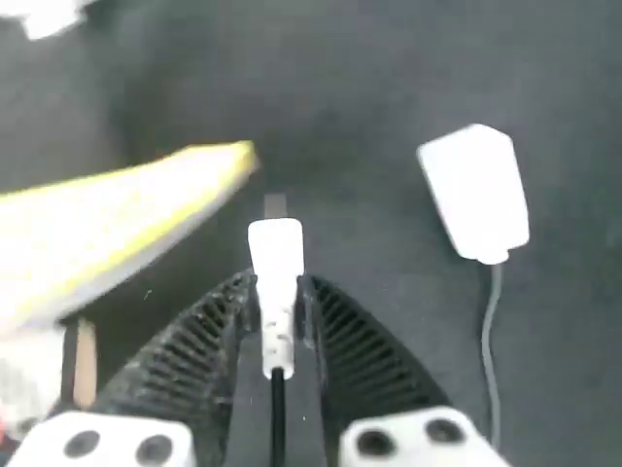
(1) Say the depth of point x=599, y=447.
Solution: ~257 mm
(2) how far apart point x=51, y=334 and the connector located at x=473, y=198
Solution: ~221 mm
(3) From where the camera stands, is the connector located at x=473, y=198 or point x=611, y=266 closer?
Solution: the connector located at x=473, y=198
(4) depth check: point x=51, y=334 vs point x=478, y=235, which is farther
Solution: point x=51, y=334
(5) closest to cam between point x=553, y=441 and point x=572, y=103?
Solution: point x=572, y=103
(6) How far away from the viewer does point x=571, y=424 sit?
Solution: ~251 mm
